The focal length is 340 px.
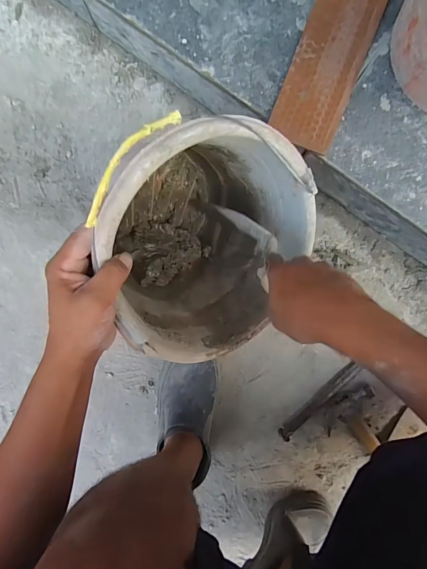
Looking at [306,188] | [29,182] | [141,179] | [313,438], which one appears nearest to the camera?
[141,179]

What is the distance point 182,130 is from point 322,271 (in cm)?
17.7

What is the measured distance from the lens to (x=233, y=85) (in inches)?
18.29

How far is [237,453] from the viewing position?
2.163 ft

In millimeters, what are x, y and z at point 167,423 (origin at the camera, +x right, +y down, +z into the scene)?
(-77, 230, 569)

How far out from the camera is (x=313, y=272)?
31.0 centimetres

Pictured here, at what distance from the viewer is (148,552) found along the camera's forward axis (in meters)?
0.23

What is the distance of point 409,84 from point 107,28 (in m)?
0.46

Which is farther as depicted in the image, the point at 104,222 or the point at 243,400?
the point at 243,400

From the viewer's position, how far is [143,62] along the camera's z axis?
0.56 metres

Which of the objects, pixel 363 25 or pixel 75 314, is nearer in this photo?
pixel 75 314

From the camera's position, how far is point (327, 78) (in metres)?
0.45

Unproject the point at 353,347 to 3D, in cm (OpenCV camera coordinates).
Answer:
(10.8, 4.8, 26.5)

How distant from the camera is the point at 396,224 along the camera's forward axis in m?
0.50

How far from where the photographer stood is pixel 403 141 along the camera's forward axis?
1.521 feet

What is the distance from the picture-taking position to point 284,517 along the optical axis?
640 millimetres

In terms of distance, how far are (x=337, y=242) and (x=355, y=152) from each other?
6.20 inches

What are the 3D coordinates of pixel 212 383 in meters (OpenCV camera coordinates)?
(-0.001, 0.165, 0.568)

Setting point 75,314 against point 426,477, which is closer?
point 75,314

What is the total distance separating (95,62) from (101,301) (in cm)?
50.3

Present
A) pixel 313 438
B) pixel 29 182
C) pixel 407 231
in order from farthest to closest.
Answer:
pixel 313 438
pixel 29 182
pixel 407 231

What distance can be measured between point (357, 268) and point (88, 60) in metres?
0.58

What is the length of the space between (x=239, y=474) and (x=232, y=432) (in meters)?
0.10
